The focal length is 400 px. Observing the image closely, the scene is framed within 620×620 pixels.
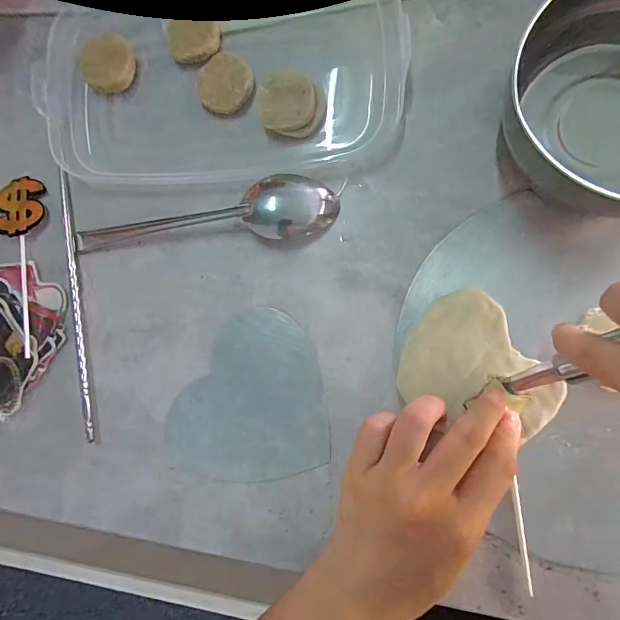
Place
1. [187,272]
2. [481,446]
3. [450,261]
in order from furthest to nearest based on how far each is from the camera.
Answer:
[187,272] → [450,261] → [481,446]

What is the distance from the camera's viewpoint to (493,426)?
0.199 metres

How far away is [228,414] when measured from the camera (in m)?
0.251

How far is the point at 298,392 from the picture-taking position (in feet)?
0.800

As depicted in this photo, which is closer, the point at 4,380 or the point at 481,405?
the point at 481,405

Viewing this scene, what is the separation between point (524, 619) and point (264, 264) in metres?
0.247

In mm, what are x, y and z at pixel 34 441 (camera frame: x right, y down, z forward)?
(-185, 88, 266)

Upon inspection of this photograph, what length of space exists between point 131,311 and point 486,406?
22.4 cm

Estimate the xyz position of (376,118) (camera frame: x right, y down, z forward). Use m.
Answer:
(0.042, -0.122, 0.253)

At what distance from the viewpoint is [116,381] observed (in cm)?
26.2

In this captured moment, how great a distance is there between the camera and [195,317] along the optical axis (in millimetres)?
259

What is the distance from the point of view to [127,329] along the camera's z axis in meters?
0.264

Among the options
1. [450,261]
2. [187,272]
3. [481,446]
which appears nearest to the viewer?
[481,446]

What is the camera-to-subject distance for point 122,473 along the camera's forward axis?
10.11 inches

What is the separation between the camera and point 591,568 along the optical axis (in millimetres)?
213

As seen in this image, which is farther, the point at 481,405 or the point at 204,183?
the point at 204,183

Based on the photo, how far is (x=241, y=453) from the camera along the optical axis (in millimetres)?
246

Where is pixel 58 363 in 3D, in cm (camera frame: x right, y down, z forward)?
(-16.8, 3.6, 26.5)

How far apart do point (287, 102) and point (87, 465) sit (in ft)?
0.870

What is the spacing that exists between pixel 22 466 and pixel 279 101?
0.294m

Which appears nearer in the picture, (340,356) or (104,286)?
(340,356)

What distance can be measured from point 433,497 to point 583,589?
120 mm

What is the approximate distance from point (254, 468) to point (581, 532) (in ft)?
0.605
